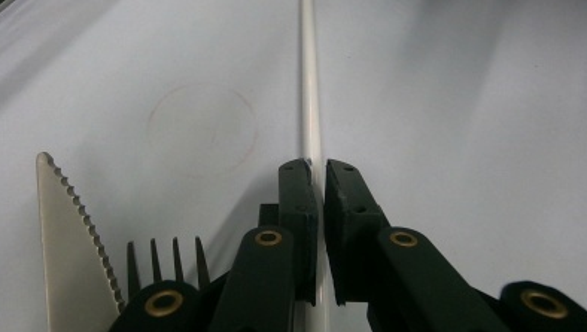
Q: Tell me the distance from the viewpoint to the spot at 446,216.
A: 11.9cm
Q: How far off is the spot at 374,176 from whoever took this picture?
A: 12.1cm
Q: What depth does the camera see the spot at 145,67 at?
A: 12.5cm
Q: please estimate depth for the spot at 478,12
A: 16.2cm
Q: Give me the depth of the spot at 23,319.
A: 9.0cm
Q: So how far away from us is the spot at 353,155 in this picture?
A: 12.4cm
